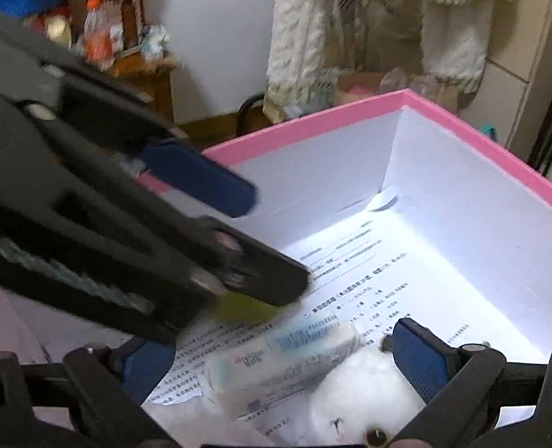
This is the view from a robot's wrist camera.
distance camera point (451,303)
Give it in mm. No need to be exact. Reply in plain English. It's roughly 286 millimetres from the lens.
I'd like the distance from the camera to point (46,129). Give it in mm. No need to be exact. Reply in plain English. Estimated at 97 millimetres.
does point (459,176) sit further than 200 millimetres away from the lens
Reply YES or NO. YES
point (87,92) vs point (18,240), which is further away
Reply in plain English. Point (87,92) lies farther out.
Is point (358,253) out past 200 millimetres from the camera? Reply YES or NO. YES
